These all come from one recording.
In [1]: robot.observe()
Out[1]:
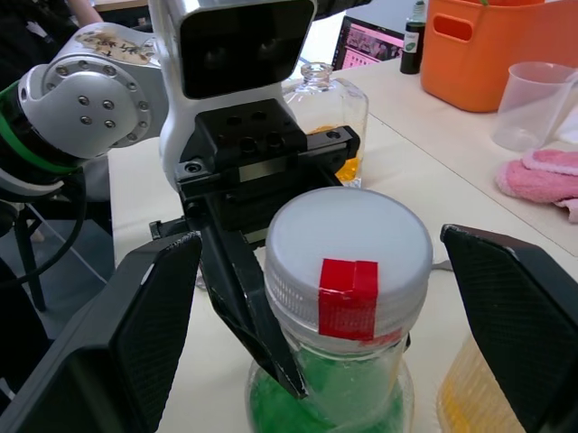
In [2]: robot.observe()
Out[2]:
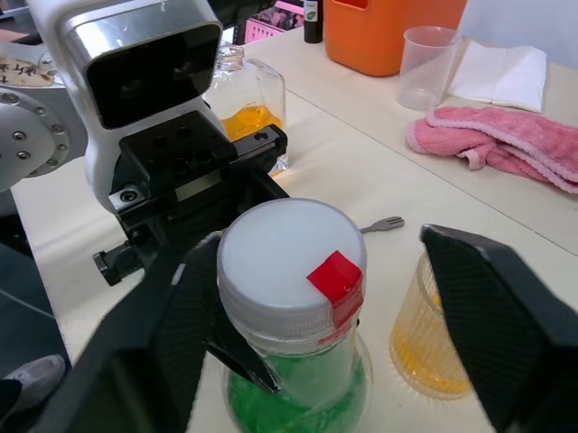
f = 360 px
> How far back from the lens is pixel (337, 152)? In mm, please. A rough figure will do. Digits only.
439
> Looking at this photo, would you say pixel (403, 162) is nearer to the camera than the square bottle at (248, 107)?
No
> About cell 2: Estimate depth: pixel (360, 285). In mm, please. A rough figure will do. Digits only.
84
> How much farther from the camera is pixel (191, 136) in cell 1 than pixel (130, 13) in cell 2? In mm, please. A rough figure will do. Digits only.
49
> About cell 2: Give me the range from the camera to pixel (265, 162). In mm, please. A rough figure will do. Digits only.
156
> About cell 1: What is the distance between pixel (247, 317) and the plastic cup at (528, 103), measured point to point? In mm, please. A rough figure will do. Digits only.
480
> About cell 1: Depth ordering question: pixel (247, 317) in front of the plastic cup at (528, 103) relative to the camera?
Yes
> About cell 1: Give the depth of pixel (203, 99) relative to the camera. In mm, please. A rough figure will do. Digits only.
132
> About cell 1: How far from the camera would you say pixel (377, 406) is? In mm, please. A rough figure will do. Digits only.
102
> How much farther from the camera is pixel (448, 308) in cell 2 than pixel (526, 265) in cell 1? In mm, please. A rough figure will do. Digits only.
22
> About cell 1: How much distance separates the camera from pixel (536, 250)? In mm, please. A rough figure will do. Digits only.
72
